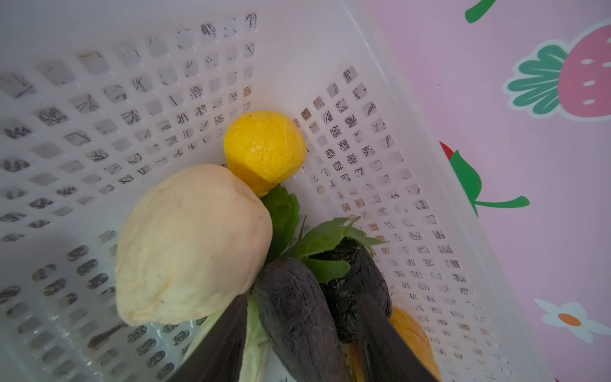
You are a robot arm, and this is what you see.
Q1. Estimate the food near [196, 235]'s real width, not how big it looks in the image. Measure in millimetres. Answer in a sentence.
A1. The real width of the food near [196, 235] is roughly 74 millimetres.

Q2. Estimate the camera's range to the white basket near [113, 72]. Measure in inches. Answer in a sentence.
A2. The depth of the white basket near [113, 72] is 3 inches.

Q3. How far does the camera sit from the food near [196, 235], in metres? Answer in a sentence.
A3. The estimated depth of the food near [196, 235] from the camera is 0.09 metres.

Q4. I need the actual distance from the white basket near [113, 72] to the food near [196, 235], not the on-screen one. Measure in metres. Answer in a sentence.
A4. The white basket near [113, 72] and the food near [196, 235] are 0.07 metres apart.

